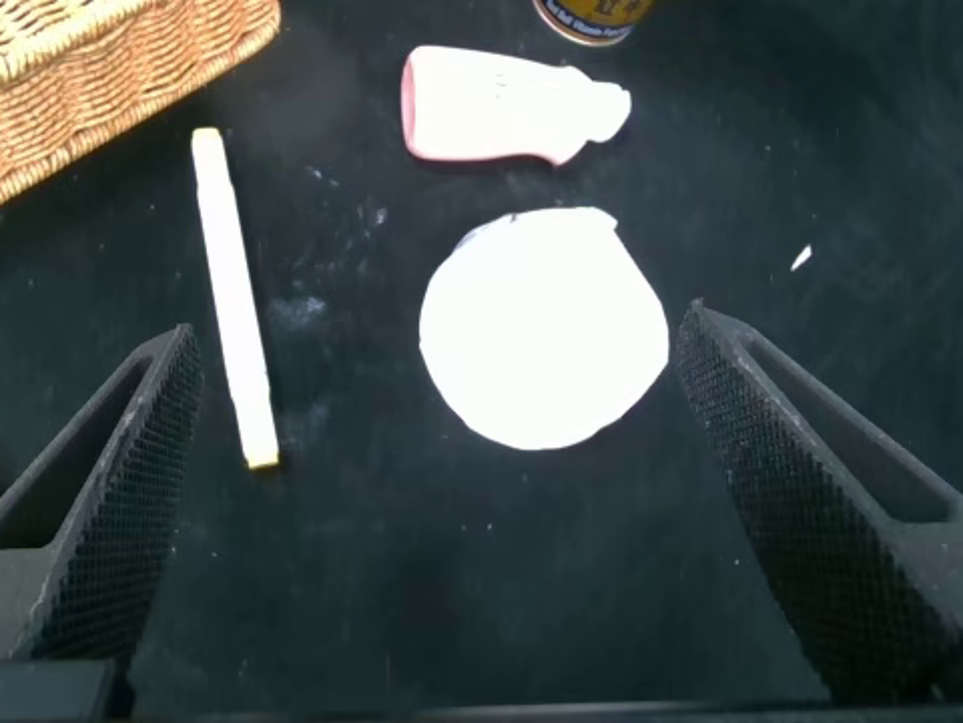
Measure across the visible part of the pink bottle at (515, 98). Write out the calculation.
Physical size ≈ 4.9 cm
Endpoints: (514, 156), (517, 59)
Apparent size = sqrt((517 - 514)^2 + (156 - 59)^2) = 97 px
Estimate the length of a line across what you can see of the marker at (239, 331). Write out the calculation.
Physical size ≈ 15.3 cm
Endpoints: (202, 127), (264, 467)
Apparent size = sqrt((264 - 202)^2 + (467 - 127)^2) = 346 px
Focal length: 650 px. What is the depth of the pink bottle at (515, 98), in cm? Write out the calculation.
Distance from the camera = focal length * physical size / apparent size = 650 * 4.9 / 97 = 32.8 cm
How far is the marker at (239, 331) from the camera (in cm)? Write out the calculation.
Distance from the camera = focal length * physical size / apparent size = 650 * 15.3 / 346 = 28.7 cm
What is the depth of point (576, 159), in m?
0.341
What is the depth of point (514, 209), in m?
0.325
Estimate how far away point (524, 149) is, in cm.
31.5
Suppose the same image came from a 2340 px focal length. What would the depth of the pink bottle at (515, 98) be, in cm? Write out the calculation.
Distance from the camera = focal length * physical size / apparent size = 2340 * 4.9 / 97 = 118.2 cm
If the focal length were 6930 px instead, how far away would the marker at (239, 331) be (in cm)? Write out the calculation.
Distance from the camera = focal length * physical size / apparent size = 6930 * 15.3 / 346 = 306.4 cm
